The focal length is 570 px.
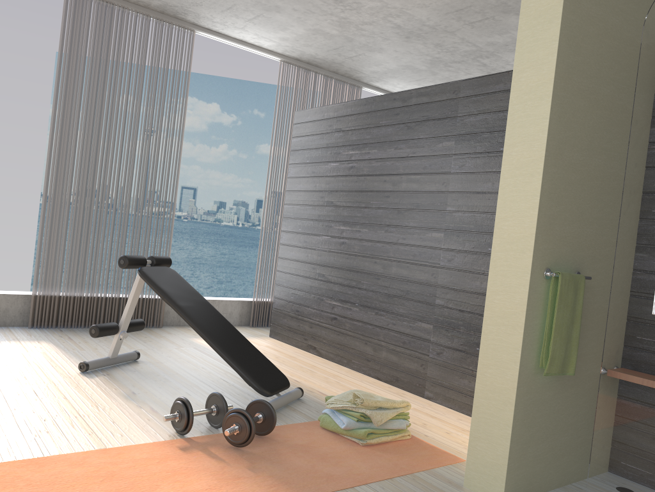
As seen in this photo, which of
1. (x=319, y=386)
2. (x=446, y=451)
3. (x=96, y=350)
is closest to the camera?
(x=446, y=451)

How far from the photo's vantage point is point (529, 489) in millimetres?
2403

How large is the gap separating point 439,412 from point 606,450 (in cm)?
156

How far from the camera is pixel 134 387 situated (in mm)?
3311

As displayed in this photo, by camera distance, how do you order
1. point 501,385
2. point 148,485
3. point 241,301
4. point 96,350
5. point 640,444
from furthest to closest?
point 241,301 > point 96,350 > point 501,385 > point 148,485 > point 640,444

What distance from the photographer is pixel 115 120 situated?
481 cm

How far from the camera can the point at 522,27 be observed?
2402mm

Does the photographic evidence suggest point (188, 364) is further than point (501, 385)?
Yes

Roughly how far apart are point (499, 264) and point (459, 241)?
130 cm

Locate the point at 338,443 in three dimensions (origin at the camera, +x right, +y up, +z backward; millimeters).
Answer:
(55, -965, -2775)

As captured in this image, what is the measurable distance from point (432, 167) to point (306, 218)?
58.3 inches

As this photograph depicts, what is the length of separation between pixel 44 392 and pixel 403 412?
1914mm

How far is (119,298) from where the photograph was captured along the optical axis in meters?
5.03

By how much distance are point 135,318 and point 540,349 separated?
3.74 metres

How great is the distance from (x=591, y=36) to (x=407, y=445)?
208 centimetres

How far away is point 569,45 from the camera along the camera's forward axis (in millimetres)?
2312

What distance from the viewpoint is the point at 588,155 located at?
2.47m

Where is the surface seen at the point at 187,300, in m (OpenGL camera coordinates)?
(-0.85, -0.33, -3.47)

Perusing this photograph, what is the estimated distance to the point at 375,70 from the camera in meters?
5.86

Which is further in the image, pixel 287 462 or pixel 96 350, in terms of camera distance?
pixel 96 350

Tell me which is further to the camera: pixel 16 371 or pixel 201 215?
pixel 201 215

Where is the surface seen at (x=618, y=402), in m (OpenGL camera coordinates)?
(1.02, -0.55, -1.99)

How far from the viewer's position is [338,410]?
2.97 m
